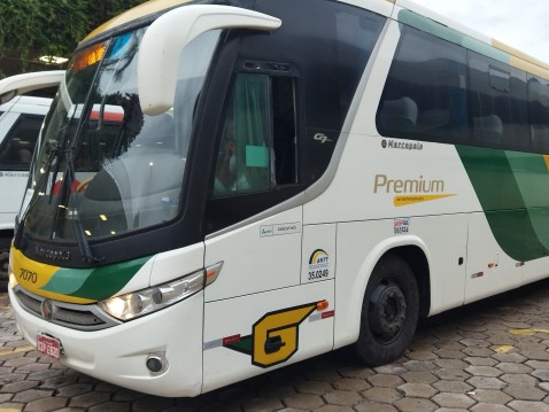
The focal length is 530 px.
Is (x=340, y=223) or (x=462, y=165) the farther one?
(x=462, y=165)

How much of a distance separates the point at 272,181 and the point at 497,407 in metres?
2.34

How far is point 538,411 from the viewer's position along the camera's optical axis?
3.79 m

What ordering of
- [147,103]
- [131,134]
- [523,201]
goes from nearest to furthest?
1. [147,103]
2. [131,134]
3. [523,201]

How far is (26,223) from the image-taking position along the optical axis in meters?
4.12

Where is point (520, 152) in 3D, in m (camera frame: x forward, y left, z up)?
(6.54, -3.09, 0.68)

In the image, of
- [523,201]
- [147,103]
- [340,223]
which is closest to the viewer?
[147,103]

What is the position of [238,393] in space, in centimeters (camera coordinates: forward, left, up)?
(422, 28, -147)

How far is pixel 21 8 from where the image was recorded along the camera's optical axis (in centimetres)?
1088

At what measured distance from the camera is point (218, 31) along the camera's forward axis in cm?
354

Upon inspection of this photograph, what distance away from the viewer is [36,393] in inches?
169

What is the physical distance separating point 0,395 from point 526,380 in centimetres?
425

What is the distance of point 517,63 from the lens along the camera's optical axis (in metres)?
6.76

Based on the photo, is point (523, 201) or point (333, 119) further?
point (523, 201)

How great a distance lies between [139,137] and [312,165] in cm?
127

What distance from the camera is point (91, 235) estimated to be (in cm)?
344

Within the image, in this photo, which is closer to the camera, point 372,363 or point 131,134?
point 131,134

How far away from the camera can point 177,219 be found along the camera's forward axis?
329cm

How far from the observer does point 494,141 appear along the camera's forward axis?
605 centimetres

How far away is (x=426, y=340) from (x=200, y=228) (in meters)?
3.30

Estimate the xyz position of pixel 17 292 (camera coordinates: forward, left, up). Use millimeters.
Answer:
(4156, 1939, -652)

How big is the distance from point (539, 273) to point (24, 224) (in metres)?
6.17

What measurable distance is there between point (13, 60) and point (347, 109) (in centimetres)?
1106
